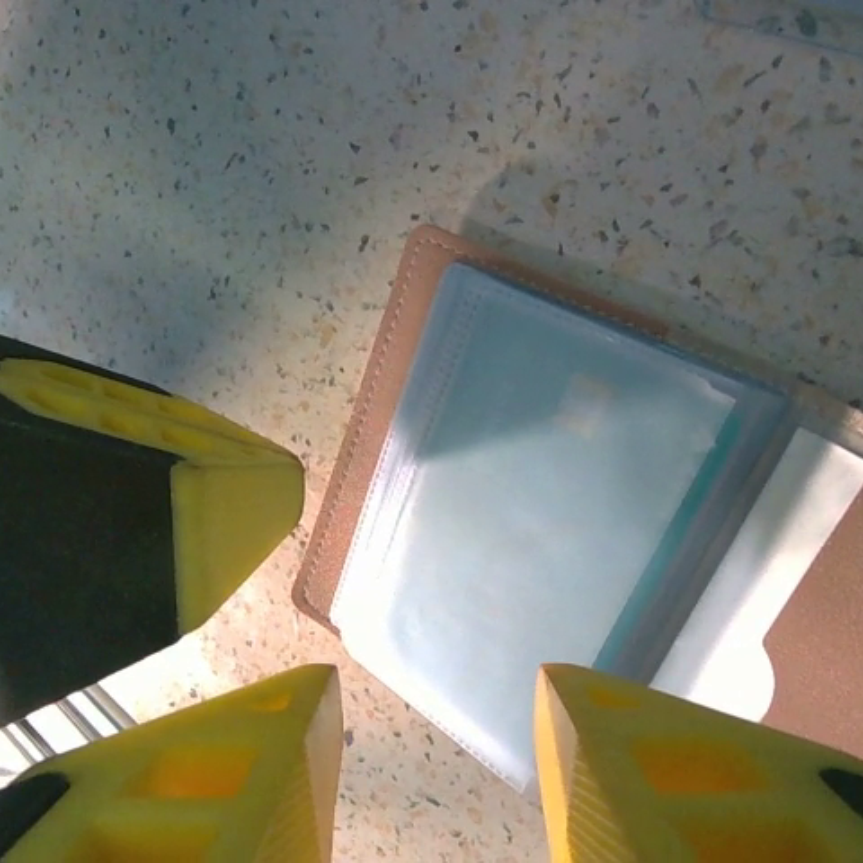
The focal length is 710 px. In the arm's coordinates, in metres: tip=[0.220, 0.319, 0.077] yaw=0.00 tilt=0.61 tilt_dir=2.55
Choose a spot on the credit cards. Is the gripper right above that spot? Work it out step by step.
Credit cards: at (691, 540)
Spot straight below the gripper: (572, 582)
Error right in the image ≈ 0.022 m
Error up in the image ≈ 0.011 m
Image right, in the arm's axes = (cos(yaw), sin(yaw)) = (cos(0.00), sin(0.00)) = (1.000, 0.000)
Image up, in the arm's axes = (-sin(yaw), cos(yaw)) = (0.000, 1.000)
Move = error right · image right + error up · image up = 0.022 · (1.000, 0.000) + 0.011 · (0.000, 1.000) = (0.022, 0.011) m
New position = tip + move = (0.220, 0.319) + (0.022, 0.011) = (0.242, 0.330) m
Length of the move = √(0.022² + 0.011²) = 0.025 m
Lined up (within 0.02 m)? 0.025 ≥ 0.02, so no
